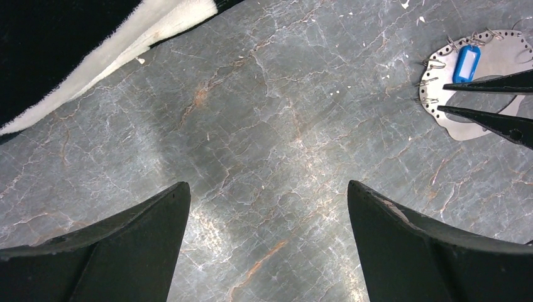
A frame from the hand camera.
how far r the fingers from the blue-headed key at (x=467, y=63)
~0.293 m
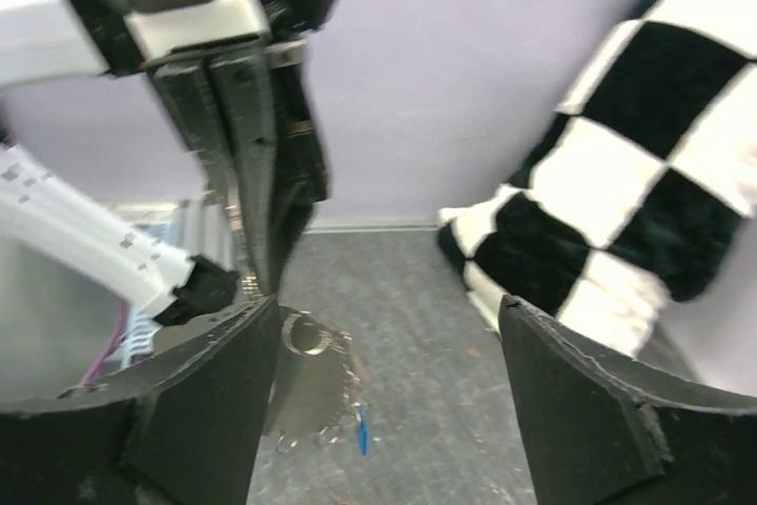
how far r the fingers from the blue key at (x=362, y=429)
~0.445 m
